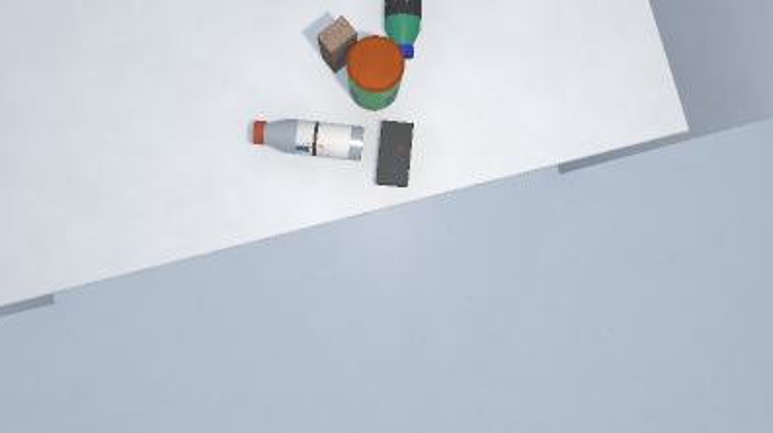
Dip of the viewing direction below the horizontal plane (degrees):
88
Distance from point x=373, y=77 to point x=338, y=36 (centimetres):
6.8
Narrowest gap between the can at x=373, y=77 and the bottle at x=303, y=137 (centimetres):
2.5
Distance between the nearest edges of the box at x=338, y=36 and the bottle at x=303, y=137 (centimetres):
6.8
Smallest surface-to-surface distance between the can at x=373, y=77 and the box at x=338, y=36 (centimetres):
1.2
